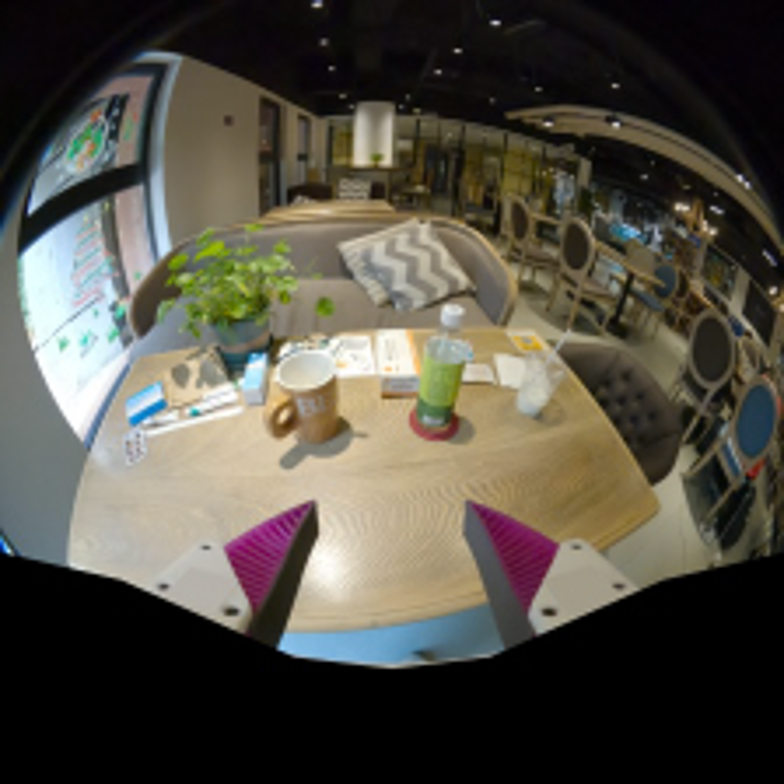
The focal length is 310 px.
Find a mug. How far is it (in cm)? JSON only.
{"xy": [299, 411], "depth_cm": 42.1}
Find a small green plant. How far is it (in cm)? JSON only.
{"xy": [236, 285], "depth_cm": 49.0}
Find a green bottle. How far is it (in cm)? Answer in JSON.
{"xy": [446, 351], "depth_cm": 41.7}
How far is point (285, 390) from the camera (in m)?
0.397
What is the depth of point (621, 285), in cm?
285.9
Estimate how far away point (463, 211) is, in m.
5.251
